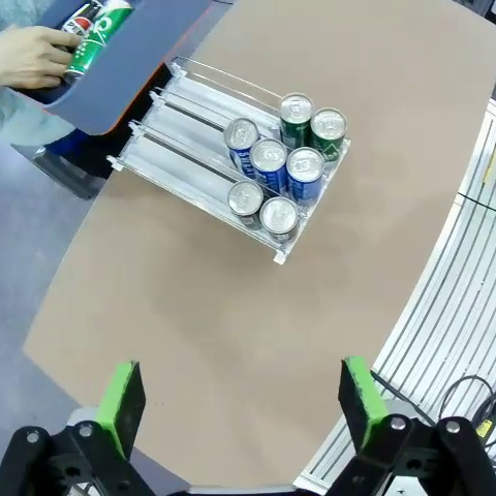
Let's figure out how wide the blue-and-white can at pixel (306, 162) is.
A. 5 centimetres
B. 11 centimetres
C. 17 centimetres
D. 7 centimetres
A.
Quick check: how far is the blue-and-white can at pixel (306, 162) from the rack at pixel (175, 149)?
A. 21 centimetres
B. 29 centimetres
B.
